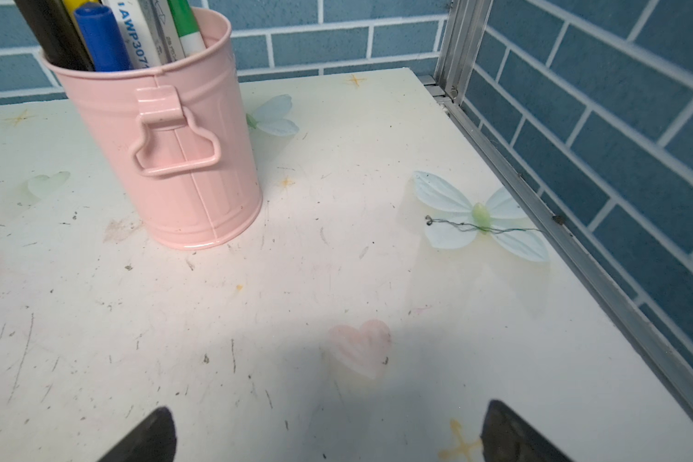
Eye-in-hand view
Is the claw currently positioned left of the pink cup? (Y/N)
N
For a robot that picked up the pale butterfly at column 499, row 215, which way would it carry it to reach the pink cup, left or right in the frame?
Left
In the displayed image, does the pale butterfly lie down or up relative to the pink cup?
Down
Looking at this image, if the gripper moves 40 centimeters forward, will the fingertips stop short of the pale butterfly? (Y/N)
N
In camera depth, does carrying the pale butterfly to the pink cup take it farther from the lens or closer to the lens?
Closer
